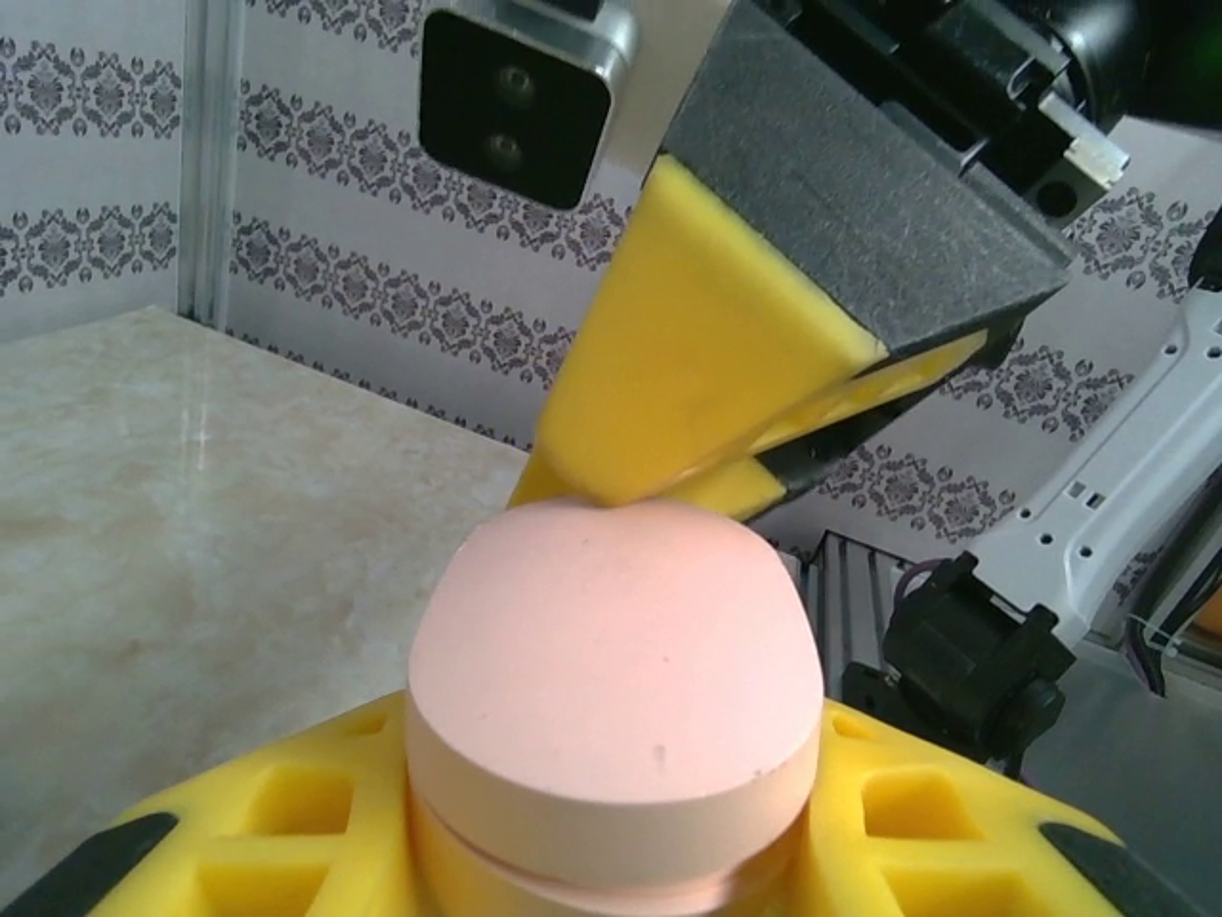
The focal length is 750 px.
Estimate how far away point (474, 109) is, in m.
0.164
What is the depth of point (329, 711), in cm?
40.0
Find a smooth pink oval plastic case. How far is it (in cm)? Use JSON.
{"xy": [617, 679], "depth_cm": 6.5}
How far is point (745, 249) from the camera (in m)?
0.083
